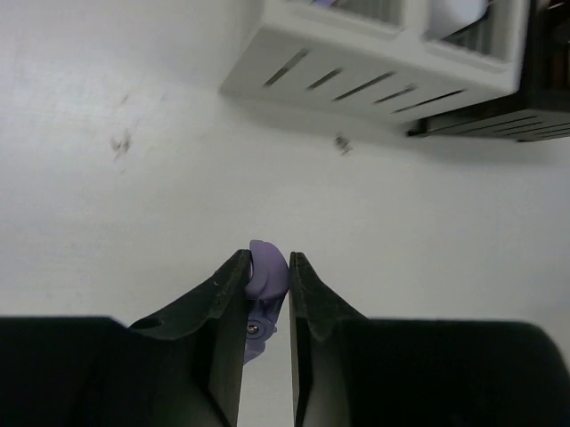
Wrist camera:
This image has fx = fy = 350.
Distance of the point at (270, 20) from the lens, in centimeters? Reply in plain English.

From where the picture was taken, the point at (270, 20) is about 17.8 cm away.

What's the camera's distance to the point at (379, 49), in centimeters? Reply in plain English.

From the viewpoint of this photo, the point at (379, 49) is 20.0 cm away.

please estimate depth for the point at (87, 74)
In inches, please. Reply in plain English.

The point at (87, 74) is at a depth of 10.2 in.

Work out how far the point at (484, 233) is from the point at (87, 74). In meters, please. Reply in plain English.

Measured point to point, the point at (484, 233) and the point at (87, 74) are 0.436 m apart.

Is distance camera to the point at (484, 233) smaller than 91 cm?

yep

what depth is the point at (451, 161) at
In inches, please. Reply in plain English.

In this image, the depth of the point at (451, 161) is roughly 15.3 in.

